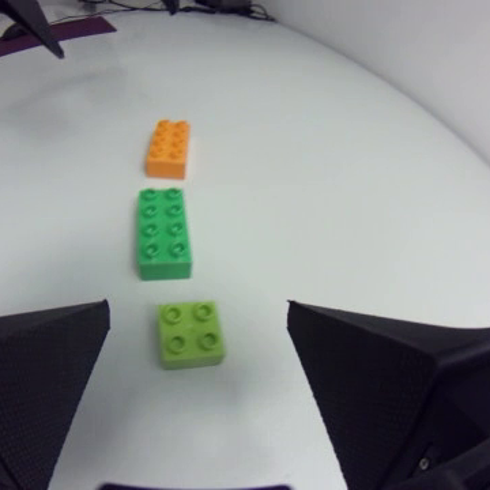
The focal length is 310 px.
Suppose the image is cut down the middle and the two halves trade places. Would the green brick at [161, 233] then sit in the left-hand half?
no
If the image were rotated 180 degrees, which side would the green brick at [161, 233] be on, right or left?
right
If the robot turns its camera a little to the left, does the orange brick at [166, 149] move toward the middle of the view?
yes
